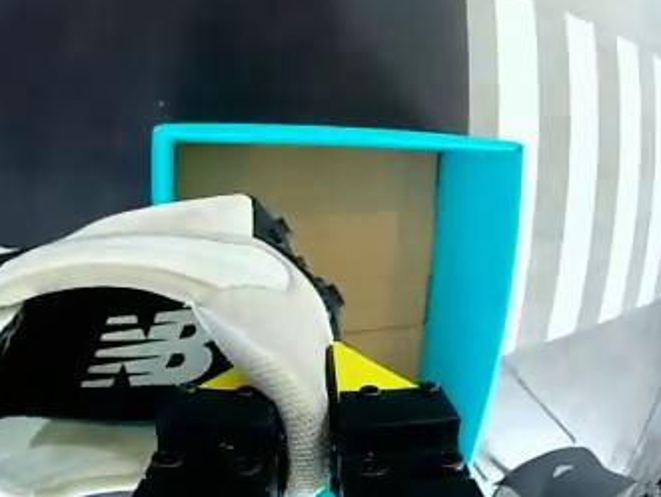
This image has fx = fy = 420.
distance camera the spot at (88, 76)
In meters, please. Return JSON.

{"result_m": 0.33}

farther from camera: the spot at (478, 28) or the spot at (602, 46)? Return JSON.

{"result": "spot at (602, 46)"}

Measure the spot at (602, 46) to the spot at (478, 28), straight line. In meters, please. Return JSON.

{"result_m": 0.82}

